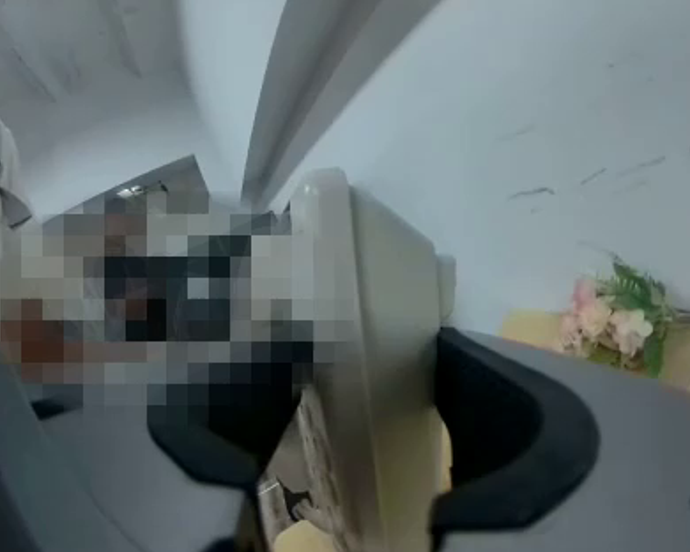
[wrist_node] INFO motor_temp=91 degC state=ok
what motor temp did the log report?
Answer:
91 degC
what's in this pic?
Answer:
A close view of a cream plastic object between black gripper jaws, with a pale wall, some flowers and a pixelated area around it.
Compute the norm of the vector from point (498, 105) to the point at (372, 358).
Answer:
Around 16.8 inches
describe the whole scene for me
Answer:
A gripper with black jaws is around a cream-coloured plastic object in a room with pale walls. Pink and white flowers with green leaves are off to the right. Part of the left side is pixelated, so what's there can't be made out.
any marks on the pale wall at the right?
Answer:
a few dark scuffs or scratches
